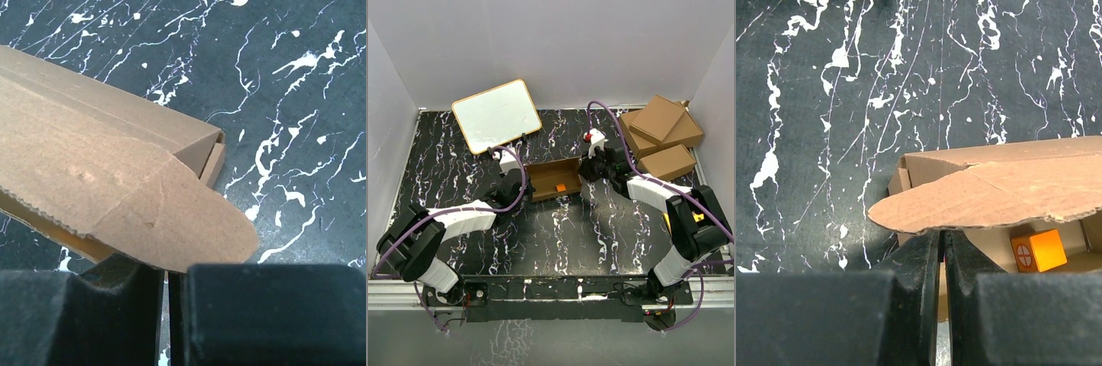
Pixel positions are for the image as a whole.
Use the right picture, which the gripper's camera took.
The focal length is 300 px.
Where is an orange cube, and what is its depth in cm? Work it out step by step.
Pixel: (1039, 249)
Edge pixels: (1015, 258), (1062, 246)
Span in pixels = √((1062 − 1015)² + (258 − 246)²) = 49 px
Physical span ≈ 4.0 cm
Depth = focal length × physical span ÷ span in pixels = 300 × 4.0 ÷ 49 = 24.5 cm
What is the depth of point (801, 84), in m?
0.232
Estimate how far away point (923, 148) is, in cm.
25.3
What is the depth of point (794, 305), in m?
0.031
